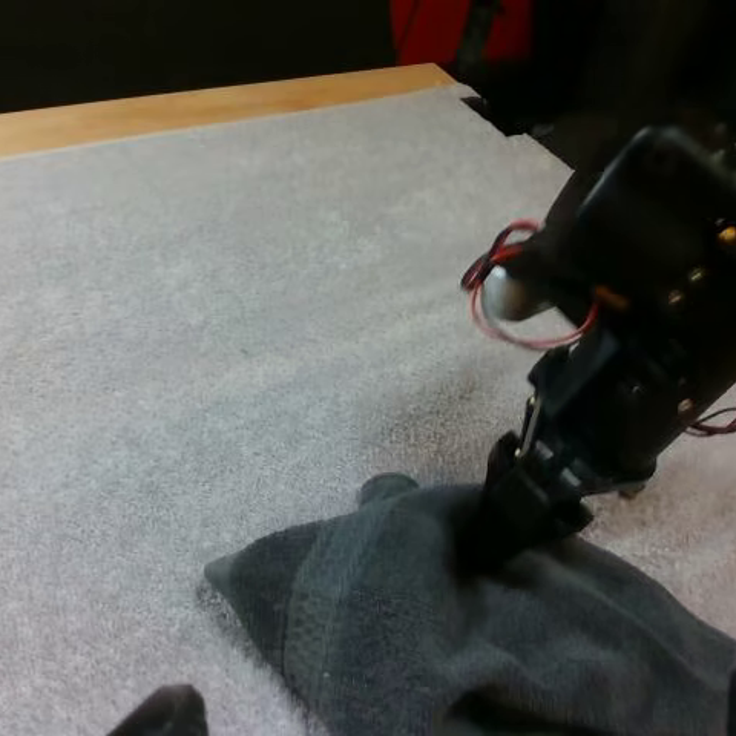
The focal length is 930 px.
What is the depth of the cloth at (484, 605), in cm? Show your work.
Physical size: about 23.6 cm
Opposite edges: (232, 605), (680, 605)
Apparent size = 680 - 232 = 448 px
Depth = focal length * physical size / apparent size = 930 * 23.6 / 448 = 49.0 cm
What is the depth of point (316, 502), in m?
0.52
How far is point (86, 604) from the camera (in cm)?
44.1
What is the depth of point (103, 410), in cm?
52.5
